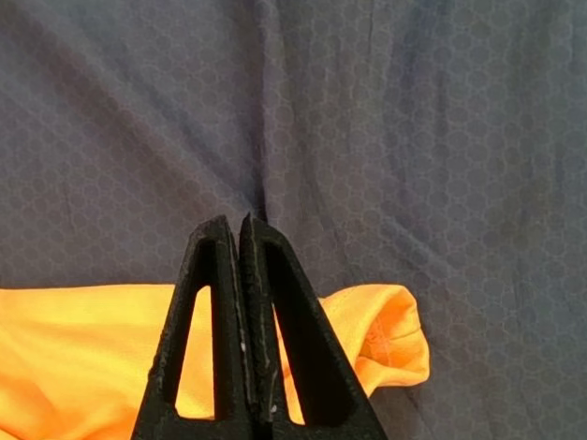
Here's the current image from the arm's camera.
Work out how far the spot at (124,359) is from the camera's viewpoint.
=> 22.7 cm
Estimate, in the real 3D scene, the distance from the spot at (140,183) to the spot at (185,229).
=> 2.8 cm
If I'm looking through this camera, how far away is the spot at (99,375)?
=> 22.4 cm
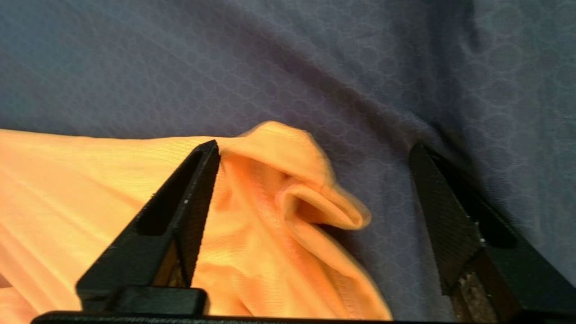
Work out how far the bare sheet at (450,90) is from the camera's viewpoint.
=> 9.7 cm
Estimate, in the real 3D scene, the distance from the bare sheet at (450,90) to the spot at (14,122).
=> 30.1 cm
If I'm looking through this camera, how far away is the spot at (103,129)?
=> 18.3 cm
